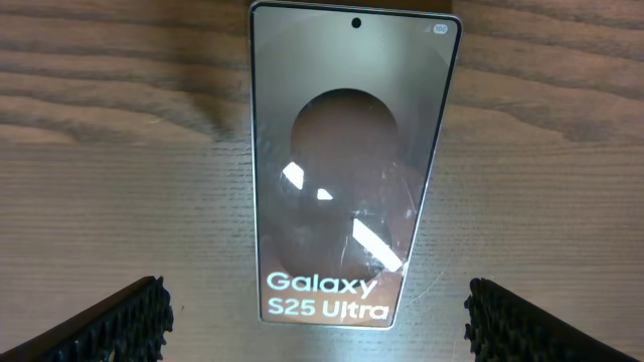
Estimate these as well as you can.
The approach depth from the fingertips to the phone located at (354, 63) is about 5.7 cm.
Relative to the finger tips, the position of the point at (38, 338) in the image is lower.
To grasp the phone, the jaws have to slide right.
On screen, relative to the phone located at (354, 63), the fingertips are lower.
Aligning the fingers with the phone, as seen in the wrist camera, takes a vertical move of 5.8 cm up.
